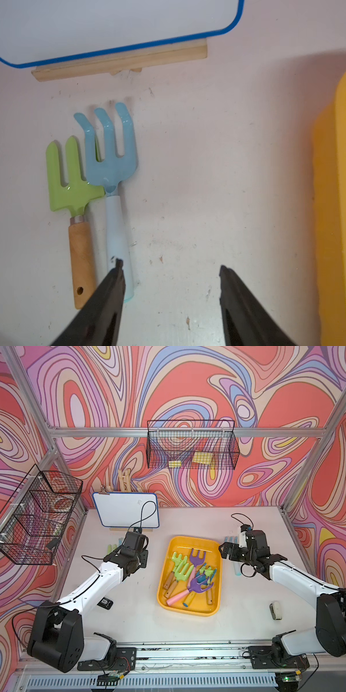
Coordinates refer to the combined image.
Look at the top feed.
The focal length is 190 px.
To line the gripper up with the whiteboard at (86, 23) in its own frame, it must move 126 millimetres up.
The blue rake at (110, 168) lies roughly 170 millimetres from the fingertips.
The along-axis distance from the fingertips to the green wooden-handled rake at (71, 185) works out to 147 millimetres.
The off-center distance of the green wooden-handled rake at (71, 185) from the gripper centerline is 123 millimetres to the left.
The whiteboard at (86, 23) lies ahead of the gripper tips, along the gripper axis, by 186 millimetres.
